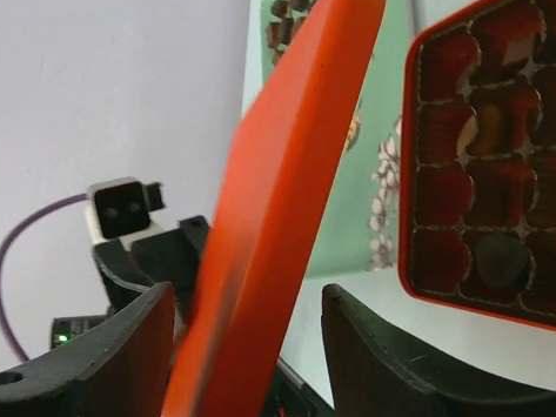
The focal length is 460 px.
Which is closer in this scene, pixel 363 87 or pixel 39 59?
pixel 363 87

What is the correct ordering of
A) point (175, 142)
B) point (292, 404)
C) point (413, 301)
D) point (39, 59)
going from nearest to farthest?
point (413, 301) → point (292, 404) → point (39, 59) → point (175, 142)

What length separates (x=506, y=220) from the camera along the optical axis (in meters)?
0.276

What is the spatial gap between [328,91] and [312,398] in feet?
1.631

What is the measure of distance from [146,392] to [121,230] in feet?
0.902

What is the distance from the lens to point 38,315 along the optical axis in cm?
75.5

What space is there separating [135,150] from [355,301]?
0.740 meters

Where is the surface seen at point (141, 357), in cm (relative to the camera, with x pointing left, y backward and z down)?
(3.0, -9.7, 3.3)

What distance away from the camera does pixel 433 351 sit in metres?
0.088

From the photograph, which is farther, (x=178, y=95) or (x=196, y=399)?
(x=178, y=95)

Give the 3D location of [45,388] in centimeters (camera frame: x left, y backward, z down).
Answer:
(3.3, -6.2, 2.6)

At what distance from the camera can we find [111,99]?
2.528 ft

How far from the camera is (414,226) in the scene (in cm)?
32.7

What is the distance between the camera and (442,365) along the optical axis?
0.258ft

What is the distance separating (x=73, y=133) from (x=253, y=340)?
74.1cm

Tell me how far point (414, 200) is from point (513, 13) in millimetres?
125

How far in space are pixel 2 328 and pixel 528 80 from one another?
0.807m

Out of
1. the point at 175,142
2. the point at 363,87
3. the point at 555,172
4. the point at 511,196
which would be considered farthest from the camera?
the point at 175,142

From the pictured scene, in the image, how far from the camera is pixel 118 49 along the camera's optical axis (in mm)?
766

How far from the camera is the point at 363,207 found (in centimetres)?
46.2

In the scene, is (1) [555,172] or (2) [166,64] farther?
(2) [166,64]

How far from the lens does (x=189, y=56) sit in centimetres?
81.8

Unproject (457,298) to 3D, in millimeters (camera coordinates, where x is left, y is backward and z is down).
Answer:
(-111, -286, 56)
